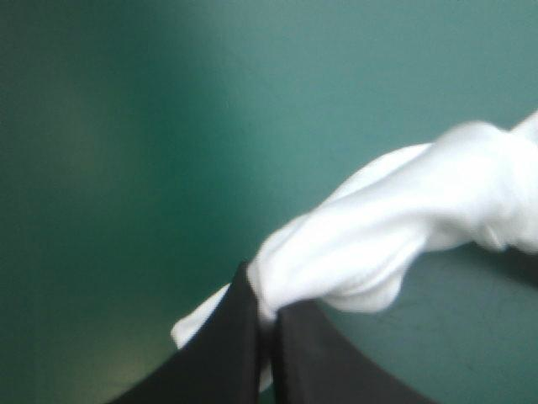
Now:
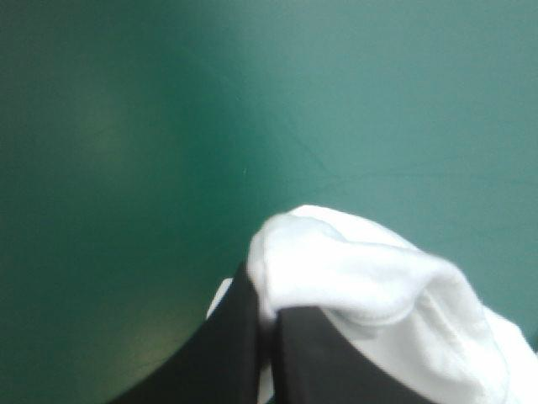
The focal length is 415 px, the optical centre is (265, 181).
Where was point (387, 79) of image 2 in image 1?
[328, 48]
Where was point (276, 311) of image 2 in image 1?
on the gripper
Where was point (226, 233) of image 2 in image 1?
[219, 147]
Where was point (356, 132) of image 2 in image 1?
[307, 82]
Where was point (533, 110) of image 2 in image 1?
[420, 68]
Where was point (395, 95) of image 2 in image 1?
[333, 58]
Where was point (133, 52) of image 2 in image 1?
[154, 29]
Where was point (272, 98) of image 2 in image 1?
[252, 60]
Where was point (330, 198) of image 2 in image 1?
[290, 123]
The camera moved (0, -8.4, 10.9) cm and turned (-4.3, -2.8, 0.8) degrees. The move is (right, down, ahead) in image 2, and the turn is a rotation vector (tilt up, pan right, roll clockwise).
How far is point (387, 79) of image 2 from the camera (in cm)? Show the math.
Same point in image 1: (328, 48)
Lens distortion: small
With the camera's turn undone = (328, 48) rotated by (4.3, 2.8, -0.8) degrees = (349, 10)
Shift in y = 10 − 79 = -69 px
Pixels from centre = 10 − 181 = -171 px
Depth = (focal length × move down − pixels from centre × move ahead) ÷ shift = (415 × (-8.4) − (-171) × 10.9) ÷ (-69) = (-3486 − (-1863.9)) ÷ (-69) = -1622.1 ÷ (-69) = 23.5 cm
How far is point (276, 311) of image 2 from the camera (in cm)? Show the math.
Same point in image 1: it moves with the camera, so can't triangulate
Estimated depth ≈ 9.0 cm
